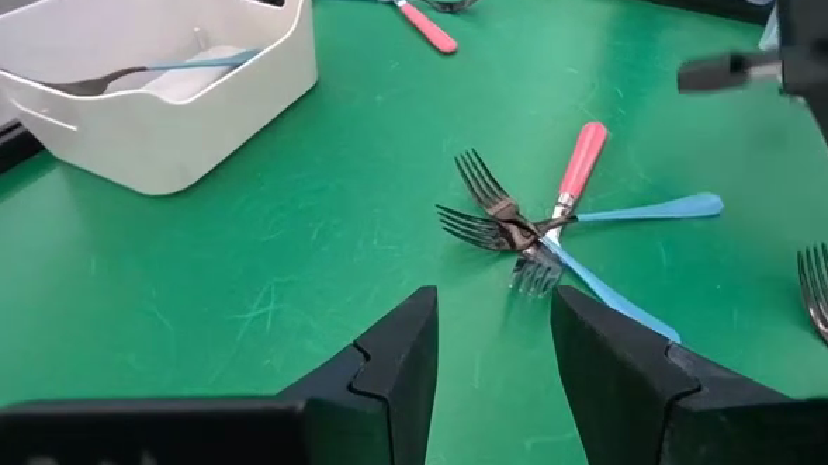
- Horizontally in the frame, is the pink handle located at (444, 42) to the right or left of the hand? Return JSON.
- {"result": "left"}
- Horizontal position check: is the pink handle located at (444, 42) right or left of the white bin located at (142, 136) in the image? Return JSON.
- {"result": "right"}
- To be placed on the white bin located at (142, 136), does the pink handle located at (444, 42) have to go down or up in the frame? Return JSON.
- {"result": "down"}
